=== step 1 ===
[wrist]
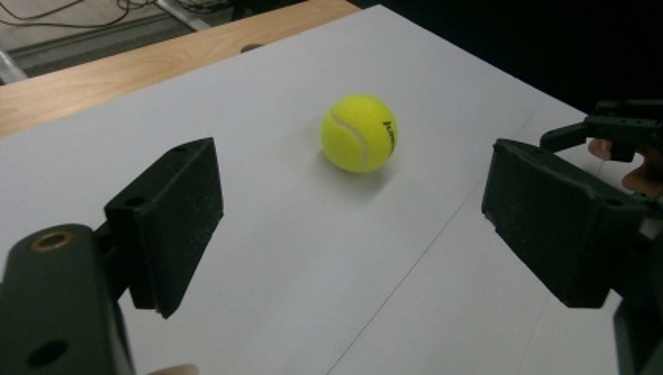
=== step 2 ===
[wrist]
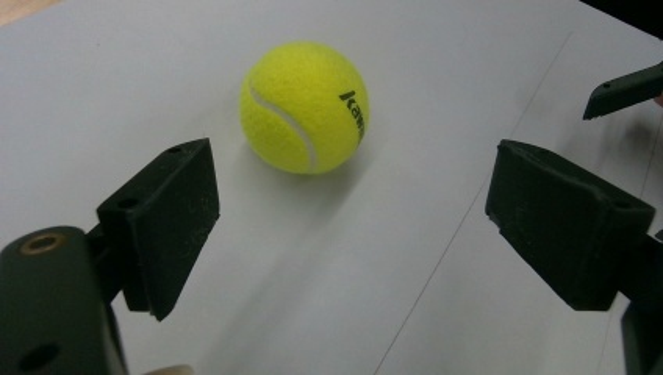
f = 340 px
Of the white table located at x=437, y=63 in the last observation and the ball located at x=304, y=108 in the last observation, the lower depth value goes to the ball.
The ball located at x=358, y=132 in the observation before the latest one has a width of 6.1 centimetres.
